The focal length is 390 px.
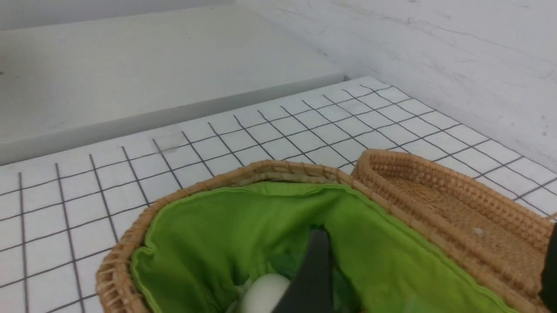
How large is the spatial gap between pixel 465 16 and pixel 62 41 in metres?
0.752

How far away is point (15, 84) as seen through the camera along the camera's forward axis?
61.9 centimetres

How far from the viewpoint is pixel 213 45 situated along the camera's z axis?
799mm

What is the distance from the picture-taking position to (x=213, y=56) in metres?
0.740

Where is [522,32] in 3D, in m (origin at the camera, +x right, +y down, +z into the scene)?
(0.293, -0.163, 0.491)

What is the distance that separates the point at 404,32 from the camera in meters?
0.648

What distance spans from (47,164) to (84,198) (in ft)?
0.316

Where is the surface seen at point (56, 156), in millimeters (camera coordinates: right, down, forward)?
(-288, -9, 496)

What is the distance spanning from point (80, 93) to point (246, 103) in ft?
0.808

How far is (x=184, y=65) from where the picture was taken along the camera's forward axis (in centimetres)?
70.1

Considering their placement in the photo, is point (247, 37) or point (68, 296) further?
point (247, 37)

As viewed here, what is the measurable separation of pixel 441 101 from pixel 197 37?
0.518 meters

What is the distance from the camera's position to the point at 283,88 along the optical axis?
0.652 metres

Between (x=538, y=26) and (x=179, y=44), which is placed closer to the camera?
(x=538, y=26)

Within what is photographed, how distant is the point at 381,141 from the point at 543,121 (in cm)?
20.1

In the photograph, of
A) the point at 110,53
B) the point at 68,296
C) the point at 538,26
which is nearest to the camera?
the point at 68,296

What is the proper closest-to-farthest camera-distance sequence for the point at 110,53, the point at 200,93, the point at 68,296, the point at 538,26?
the point at 68,296 < the point at 538,26 < the point at 200,93 < the point at 110,53

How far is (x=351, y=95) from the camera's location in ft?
2.208

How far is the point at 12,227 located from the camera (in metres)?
0.392

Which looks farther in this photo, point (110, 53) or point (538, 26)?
point (110, 53)

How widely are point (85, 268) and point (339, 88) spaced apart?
0.495m

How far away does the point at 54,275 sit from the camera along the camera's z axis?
34.4 cm

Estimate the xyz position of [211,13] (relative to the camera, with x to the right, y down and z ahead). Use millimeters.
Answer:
(-195, -389, 1024)
